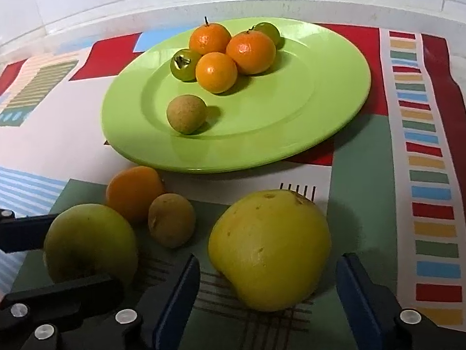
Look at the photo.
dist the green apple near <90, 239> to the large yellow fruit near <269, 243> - 3 inches.
